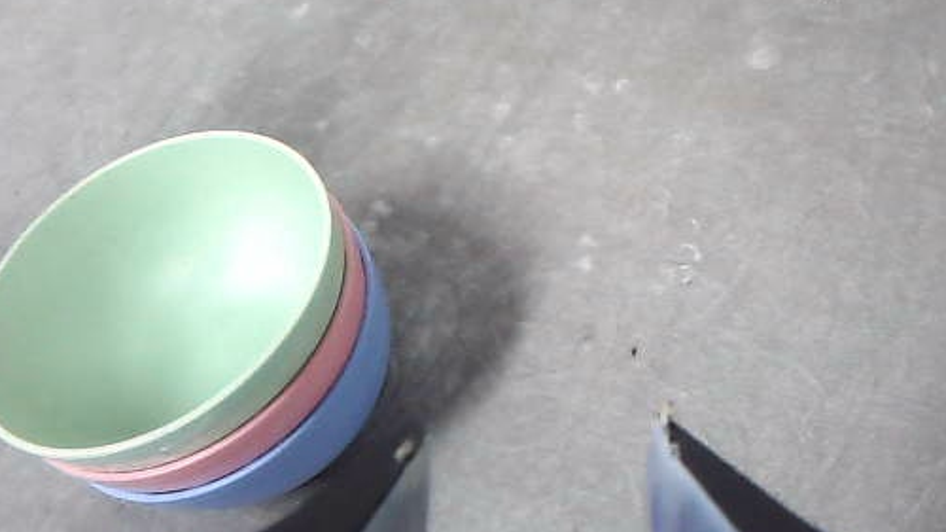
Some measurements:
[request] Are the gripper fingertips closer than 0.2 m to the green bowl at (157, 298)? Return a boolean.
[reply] False
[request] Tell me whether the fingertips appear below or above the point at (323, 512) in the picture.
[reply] Above
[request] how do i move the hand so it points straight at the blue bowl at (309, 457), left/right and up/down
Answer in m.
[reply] Left 0.091 m, down 0.118 m
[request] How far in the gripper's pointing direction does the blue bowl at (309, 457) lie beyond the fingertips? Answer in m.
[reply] 0.174 m
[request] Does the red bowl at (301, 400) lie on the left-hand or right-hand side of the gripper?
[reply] Left
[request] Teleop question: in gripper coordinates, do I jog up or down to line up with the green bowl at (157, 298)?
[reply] Down
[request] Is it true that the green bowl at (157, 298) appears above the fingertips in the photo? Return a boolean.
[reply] True
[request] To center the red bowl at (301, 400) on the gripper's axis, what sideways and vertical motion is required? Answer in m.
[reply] Left 0.089 m, down 0.086 m
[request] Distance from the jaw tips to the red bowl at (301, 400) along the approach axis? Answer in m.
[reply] 0.164 m
